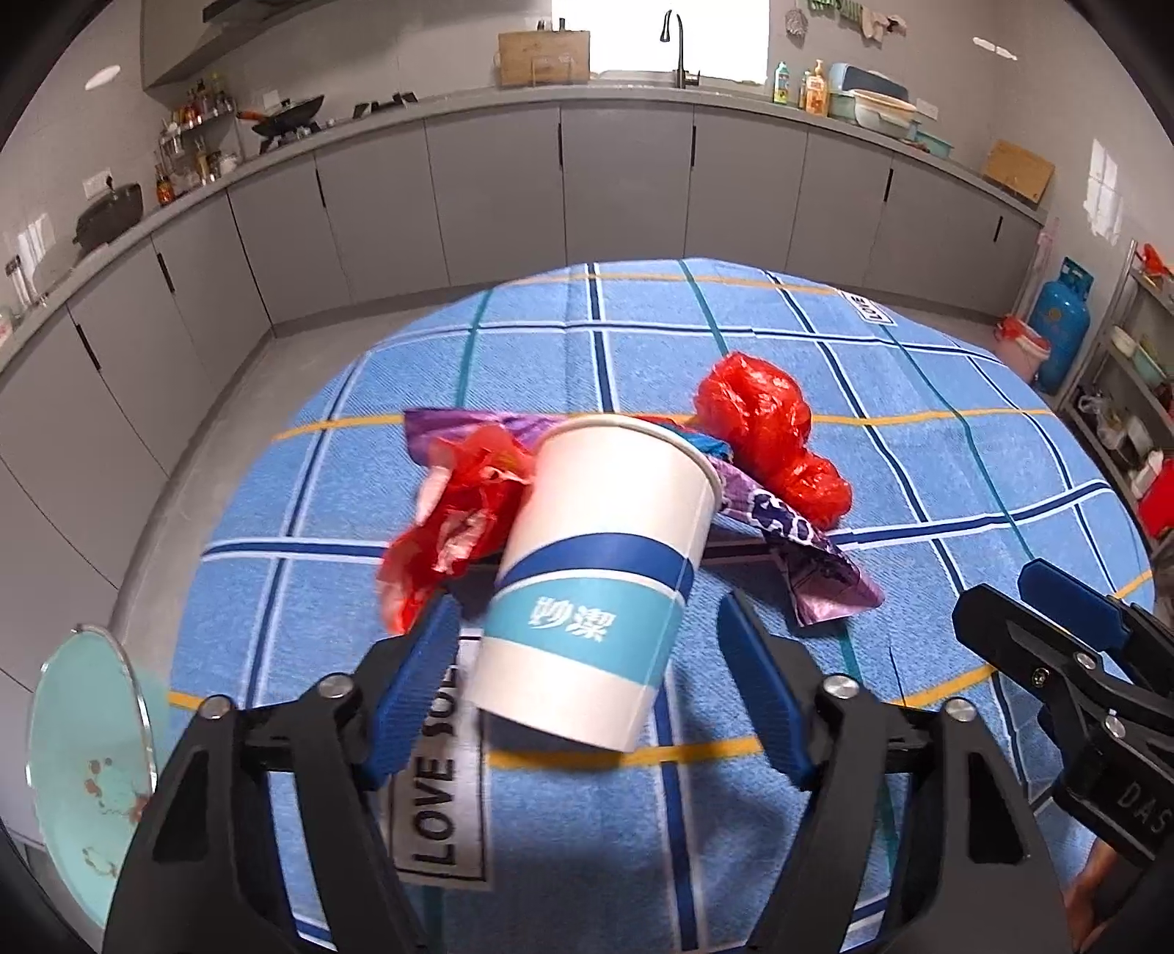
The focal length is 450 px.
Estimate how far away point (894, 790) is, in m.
0.107
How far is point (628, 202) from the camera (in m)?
1.312
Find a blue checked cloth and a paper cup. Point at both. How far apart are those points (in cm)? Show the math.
Blue checked cloth: pixel (572, 849), depth: about 10.6 cm
Paper cup: pixel (609, 531), depth: about 11.6 cm
Difference across the image: about 10.1 cm
Depth difference = 11.6 - 10.6 = 1.0 cm
Distance = sqrt(difference across the image^2 + depth difference^2) = sqrt(10.1^2 + 1.0^2) = 10.1 cm
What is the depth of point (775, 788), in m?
0.116
